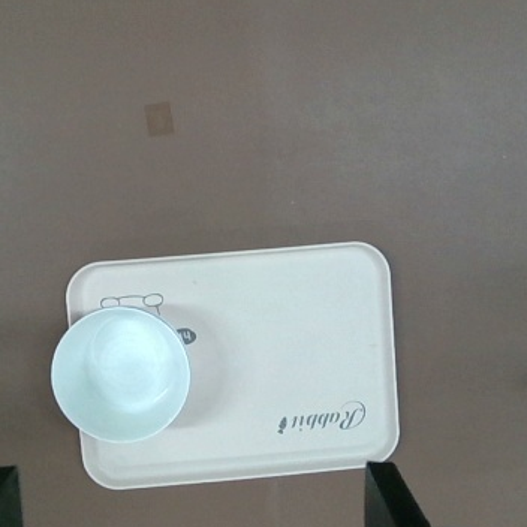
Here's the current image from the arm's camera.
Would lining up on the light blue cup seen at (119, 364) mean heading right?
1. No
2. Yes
1
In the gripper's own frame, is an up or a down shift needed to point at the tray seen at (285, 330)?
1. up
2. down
2
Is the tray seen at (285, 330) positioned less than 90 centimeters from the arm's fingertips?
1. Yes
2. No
1
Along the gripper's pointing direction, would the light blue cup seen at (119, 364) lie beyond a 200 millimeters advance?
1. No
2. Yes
2
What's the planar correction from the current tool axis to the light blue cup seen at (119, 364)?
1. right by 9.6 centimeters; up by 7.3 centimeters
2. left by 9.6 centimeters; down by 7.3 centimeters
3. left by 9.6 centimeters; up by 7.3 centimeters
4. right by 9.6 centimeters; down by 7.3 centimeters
2
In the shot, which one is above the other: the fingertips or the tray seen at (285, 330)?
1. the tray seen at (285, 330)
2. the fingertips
1
